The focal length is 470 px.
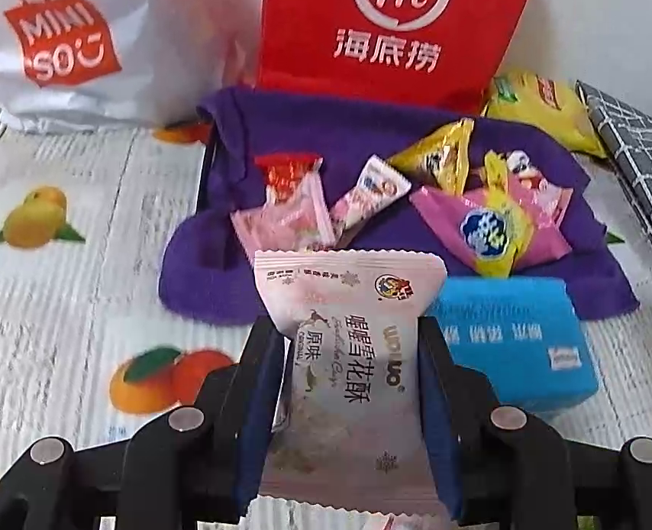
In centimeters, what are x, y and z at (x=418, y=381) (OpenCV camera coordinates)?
(2.1, 2.7, 10.2)

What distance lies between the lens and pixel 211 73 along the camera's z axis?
394mm

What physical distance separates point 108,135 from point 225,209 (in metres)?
0.16

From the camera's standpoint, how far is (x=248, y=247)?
32.1 centimetres

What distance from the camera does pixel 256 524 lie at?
23.1cm

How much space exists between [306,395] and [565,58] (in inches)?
24.27

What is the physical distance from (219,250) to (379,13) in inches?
9.41

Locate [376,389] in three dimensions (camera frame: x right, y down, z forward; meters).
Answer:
(0.011, 0.028, 0.102)

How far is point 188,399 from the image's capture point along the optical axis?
26.9 cm

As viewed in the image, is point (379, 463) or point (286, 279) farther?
point (286, 279)

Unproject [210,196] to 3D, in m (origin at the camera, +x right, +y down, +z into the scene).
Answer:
(-0.083, -0.048, 0.328)

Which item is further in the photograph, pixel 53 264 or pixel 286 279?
pixel 53 264

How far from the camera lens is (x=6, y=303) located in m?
0.28

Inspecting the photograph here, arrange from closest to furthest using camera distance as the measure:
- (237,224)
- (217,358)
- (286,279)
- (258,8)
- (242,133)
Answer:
(286,279)
(217,358)
(237,224)
(242,133)
(258,8)

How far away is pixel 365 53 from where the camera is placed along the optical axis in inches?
15.28

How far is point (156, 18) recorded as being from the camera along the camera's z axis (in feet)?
1.01

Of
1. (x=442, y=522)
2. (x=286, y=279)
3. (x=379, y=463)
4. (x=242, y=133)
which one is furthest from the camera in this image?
(x=242, y=133)

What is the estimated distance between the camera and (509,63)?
533 millimetres

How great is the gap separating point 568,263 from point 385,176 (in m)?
0.18

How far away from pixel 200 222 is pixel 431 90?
258mm

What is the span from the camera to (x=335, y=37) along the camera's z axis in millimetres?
376

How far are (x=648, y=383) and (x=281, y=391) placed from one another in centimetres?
35.9

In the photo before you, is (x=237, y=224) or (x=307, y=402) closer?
(x=307, y=402)
